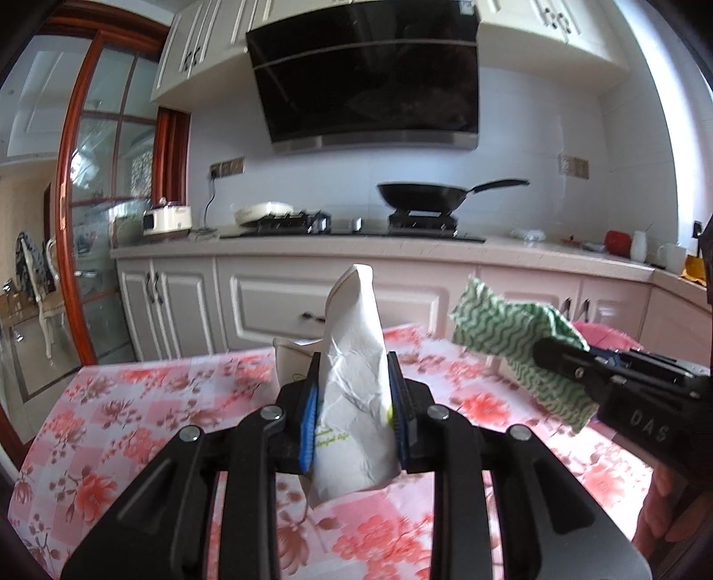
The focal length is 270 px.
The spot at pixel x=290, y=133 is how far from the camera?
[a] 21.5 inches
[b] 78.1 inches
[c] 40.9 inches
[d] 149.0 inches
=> c
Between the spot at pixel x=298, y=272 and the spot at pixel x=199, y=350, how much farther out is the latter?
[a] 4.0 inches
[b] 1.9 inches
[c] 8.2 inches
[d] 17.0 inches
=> c
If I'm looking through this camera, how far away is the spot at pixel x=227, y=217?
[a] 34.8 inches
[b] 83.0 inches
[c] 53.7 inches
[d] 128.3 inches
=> c
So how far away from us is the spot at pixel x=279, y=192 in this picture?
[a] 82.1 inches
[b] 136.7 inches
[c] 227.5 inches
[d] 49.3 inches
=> d
